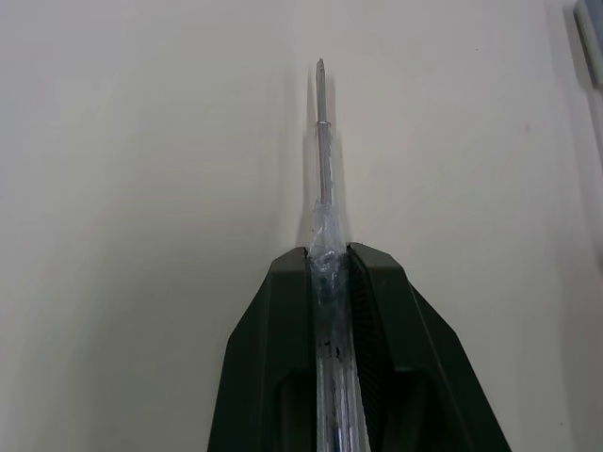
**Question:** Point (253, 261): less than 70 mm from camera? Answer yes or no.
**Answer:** No

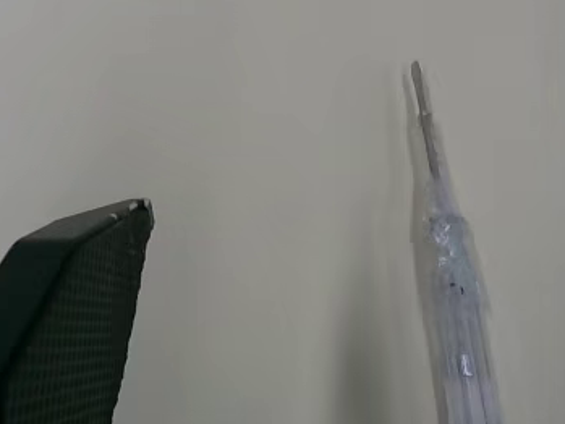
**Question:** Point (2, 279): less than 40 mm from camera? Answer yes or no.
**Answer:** No

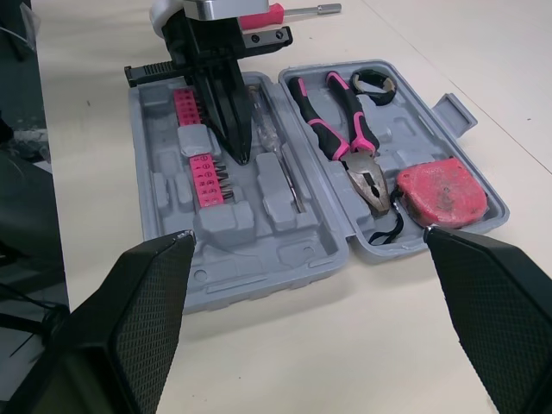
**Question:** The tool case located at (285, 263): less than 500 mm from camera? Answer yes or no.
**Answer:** Yes

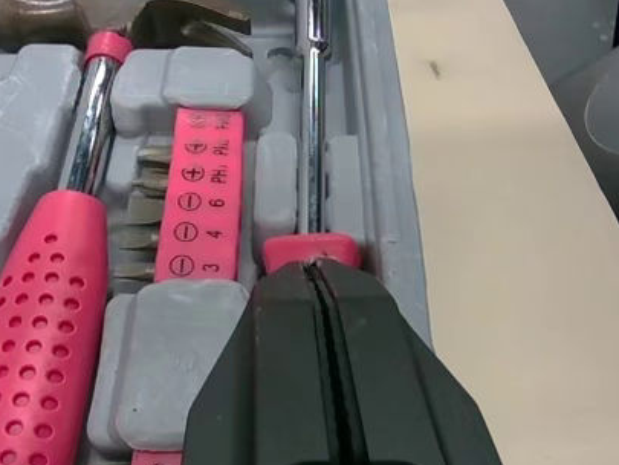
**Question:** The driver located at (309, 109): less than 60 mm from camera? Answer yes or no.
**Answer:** No

